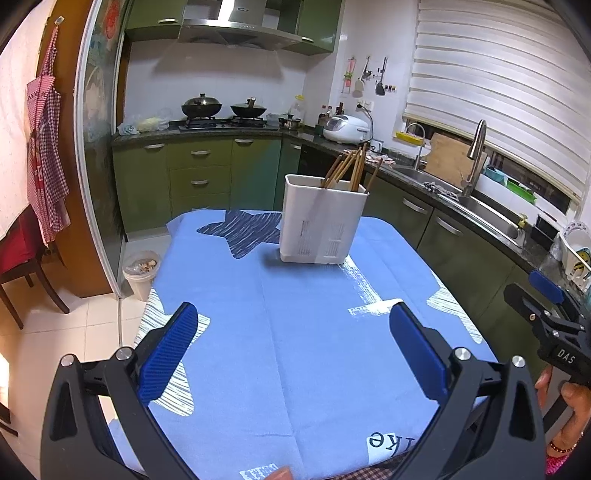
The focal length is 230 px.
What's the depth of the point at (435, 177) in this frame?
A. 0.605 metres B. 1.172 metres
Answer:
B.
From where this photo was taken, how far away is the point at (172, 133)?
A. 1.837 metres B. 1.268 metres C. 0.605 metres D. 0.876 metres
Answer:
B.
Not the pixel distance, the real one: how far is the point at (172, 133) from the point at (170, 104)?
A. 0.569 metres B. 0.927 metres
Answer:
A.
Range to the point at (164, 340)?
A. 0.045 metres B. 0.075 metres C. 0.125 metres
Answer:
B.
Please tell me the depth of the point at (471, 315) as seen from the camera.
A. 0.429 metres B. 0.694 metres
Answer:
B.
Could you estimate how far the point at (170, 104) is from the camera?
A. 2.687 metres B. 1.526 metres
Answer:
B.
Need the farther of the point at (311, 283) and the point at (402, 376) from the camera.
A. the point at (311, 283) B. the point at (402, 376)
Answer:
A.
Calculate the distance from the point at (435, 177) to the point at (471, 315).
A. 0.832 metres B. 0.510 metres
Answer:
A.
